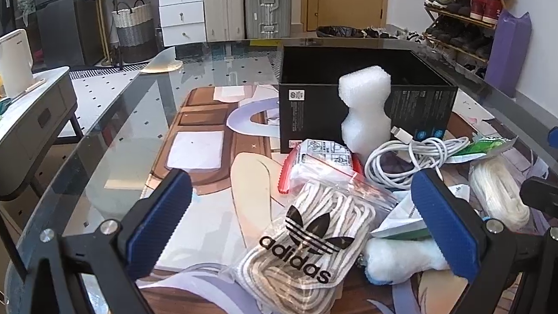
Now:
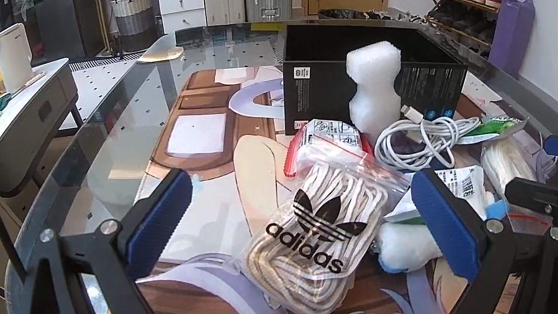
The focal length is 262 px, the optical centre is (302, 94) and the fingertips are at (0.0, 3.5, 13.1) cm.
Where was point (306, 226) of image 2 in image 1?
[297, 240]
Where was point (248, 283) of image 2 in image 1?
[242, 291]
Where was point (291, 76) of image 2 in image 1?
[287, 98]
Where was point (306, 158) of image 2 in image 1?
[298, 176]
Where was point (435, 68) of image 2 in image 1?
[425, 90]
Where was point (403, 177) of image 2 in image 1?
[391, 195]
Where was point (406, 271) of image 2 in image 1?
[392, 283]
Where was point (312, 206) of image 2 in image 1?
[302, 221]
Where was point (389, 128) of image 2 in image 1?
[380, 148]
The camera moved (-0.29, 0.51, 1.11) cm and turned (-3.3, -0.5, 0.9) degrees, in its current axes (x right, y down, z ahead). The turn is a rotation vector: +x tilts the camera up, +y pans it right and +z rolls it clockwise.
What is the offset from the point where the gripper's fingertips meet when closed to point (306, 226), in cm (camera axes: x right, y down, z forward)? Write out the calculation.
Same point in image 1: (297, 240)
Lens distortion: too large to triangulate
Depth by eye ≈ 13.0 cm
Right of the camera ≈ 0.2 cm
Down from the camera ≈ 7.2 cm
From the fingertips = (right, down, depth) − fingertips = (0.2, 7.2, 13.0) − (0.0, 3.5, 13.1) = (0.2, 3.7, -0.1) cm
Would the fingertips close on that exact spot? no
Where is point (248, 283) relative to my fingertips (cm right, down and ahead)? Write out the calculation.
Same point in image 1: (242, 291)
Lens distortion: too large to triangulate
Depth by eye ≈ 12.0 cm
Right of the camera ≈ -3.2 cm
Down from the camera ≈ 10.9 cm
From the fingertips = (right, down, depth) − fingertips = (-3.2, 10.9, 12.0) − (0.0, 3.5, 13.1) = (-3.2, 7.4, -1.1) cm
Would the fingertips close on that exact spot? no
